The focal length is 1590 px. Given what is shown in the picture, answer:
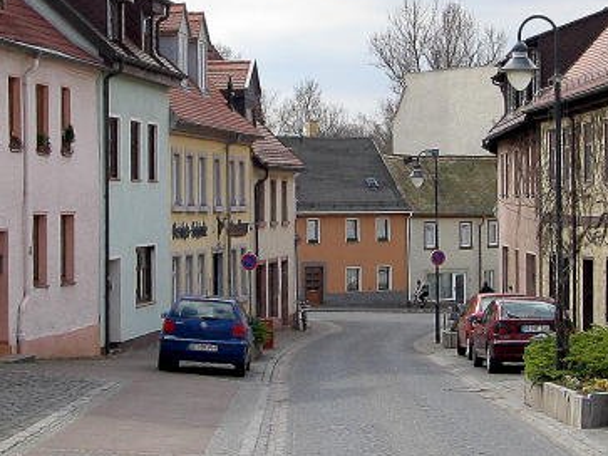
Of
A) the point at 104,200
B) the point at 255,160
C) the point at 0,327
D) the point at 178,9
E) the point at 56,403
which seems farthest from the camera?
the point at 255,160

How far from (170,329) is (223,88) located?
26026 millimetres

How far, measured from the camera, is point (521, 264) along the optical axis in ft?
168

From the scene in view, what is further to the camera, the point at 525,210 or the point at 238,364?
the point at 525,210

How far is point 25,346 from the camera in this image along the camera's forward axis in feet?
103

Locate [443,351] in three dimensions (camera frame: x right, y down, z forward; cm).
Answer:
(409, 361, 4704)

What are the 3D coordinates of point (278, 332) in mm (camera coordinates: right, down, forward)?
(-918, 3823, 58628)

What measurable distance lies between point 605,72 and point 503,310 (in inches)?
289

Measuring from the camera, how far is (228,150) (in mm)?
51468

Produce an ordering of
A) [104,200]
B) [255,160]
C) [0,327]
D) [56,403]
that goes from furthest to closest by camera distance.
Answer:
1. [255,160]
2. [104,200]
3. [0,327]
4. [56,403]

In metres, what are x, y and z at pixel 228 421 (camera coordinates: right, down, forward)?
(-1.03, 2.64, 21.94)

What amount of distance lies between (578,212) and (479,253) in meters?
36.4

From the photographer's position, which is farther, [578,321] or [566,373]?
[578,321]

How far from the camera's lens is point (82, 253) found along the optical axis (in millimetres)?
35618

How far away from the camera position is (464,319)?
40987 millimetres

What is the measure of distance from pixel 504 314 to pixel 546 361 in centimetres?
1028

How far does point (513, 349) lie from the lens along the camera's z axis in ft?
112

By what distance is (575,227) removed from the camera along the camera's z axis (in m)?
40.2

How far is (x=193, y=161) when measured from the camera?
4672cm

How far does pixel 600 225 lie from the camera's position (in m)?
37.7

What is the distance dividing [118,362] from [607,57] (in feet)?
50.6

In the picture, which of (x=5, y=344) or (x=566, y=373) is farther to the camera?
(x=5, y=344)

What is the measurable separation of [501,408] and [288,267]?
40066 millimetres
